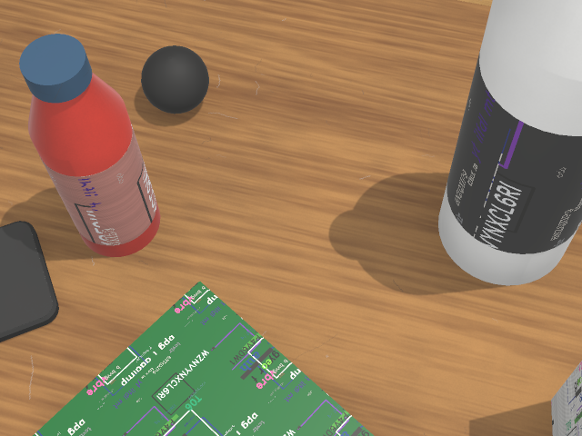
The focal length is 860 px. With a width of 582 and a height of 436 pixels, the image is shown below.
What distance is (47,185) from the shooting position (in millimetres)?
534

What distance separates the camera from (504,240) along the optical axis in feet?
1.471

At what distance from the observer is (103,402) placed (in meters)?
0.455

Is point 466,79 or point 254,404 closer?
point 254,404

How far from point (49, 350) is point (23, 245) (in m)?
0.066

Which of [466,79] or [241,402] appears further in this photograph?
[466,79]

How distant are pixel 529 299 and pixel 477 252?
0.046 metres

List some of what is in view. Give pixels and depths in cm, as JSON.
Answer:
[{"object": "bottle", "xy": [88, 147], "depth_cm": 41.4}, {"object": "ball", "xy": [175, 79], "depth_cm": 52.4}]

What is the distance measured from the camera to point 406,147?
1.773 feet

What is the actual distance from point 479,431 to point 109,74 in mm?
328

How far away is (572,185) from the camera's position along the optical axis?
0.398 meters

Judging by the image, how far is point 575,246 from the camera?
0.503 m

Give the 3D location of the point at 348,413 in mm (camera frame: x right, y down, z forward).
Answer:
(30, 103, 449)

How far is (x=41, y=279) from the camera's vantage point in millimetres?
493

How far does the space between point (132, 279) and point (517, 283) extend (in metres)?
0.223

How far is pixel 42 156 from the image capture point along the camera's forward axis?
1.399 feet

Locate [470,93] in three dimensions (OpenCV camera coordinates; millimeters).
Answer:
(85, -59, 405)

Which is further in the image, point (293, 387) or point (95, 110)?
point (293, 387)
